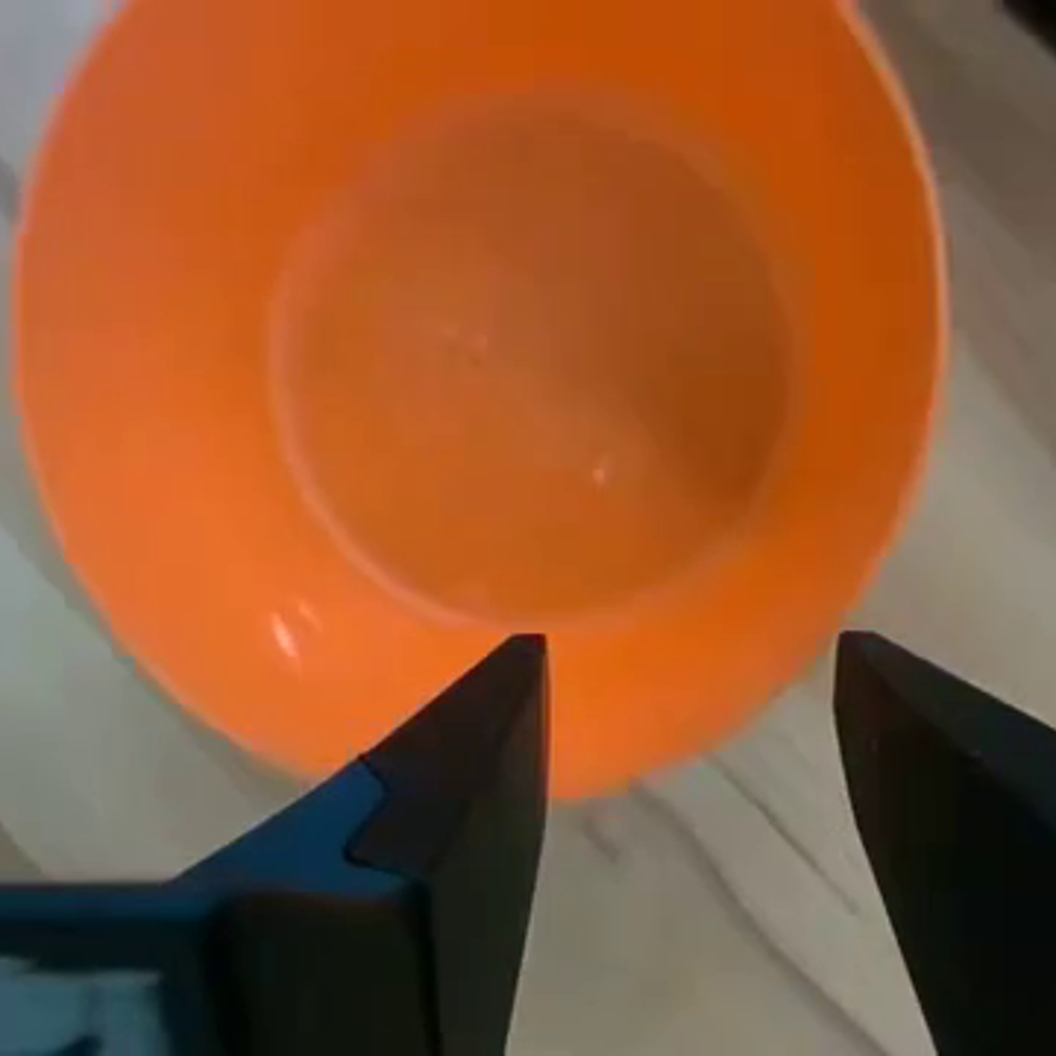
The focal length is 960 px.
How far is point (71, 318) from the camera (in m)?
0.129
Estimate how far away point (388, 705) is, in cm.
13.8
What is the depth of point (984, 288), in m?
0.146
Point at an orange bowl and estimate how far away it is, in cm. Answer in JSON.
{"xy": [482, 327], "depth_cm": 16.0}
